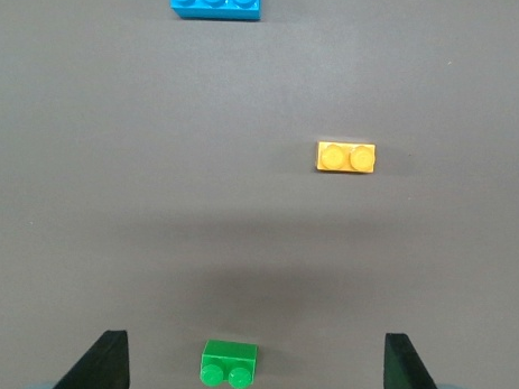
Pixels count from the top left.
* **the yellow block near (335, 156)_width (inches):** 1.2
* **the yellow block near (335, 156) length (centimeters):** 6.2
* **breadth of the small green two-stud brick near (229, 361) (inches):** 2.4
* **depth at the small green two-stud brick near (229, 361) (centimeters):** 50.0
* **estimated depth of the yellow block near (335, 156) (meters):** 0.472
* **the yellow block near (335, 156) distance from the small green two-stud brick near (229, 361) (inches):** 10.5
